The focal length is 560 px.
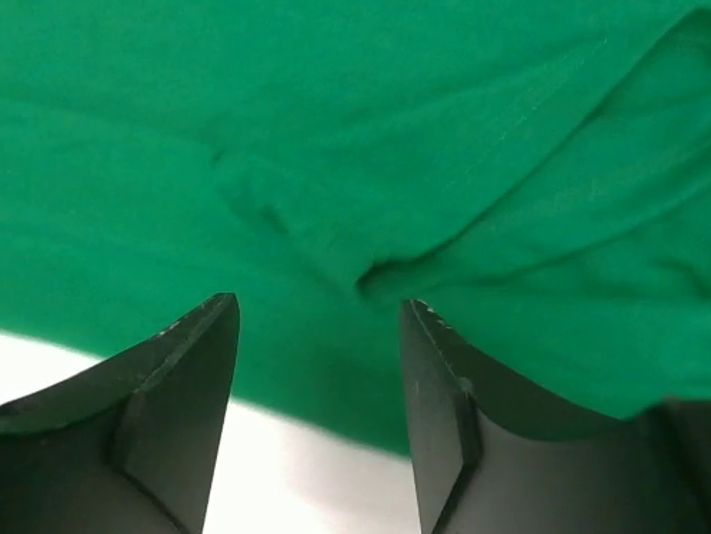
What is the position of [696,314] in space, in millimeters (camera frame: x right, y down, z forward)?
(115, 16, 191)

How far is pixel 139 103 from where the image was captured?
0.695 feet

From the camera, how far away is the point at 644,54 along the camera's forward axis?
0.595 ft

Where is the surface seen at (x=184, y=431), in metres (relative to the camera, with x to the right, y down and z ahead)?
(-0.031, 0.030, 0.101)

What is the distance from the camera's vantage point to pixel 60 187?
222 mm

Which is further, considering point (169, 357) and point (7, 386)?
point (7, 386)

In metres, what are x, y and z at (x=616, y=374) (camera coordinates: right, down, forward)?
(0.092, 0.038, 0.200)

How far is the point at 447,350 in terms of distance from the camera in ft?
0.345

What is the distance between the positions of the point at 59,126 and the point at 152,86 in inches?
1.71

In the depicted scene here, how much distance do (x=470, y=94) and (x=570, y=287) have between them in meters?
0.076

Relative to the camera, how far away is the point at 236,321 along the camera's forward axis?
0.153 metres

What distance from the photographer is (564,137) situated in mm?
189

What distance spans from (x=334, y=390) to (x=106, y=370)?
0.135 metres

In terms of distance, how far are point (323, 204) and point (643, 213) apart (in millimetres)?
110

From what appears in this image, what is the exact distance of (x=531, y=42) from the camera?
0.188 meters

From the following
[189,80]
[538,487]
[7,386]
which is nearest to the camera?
[538,487]

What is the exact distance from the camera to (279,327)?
0.718 ft

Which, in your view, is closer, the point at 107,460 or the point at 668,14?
the point at 107,460

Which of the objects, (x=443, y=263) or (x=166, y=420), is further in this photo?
(x=443, y=263)

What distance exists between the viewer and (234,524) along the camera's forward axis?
239 mm

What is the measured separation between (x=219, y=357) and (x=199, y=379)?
1.8cm

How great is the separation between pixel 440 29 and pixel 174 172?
0.112 m

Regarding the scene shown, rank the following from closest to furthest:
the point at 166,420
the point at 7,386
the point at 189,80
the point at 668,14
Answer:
the point at 166,420 < the point at 668,14 < the point at 189,80 < the point at 7,386
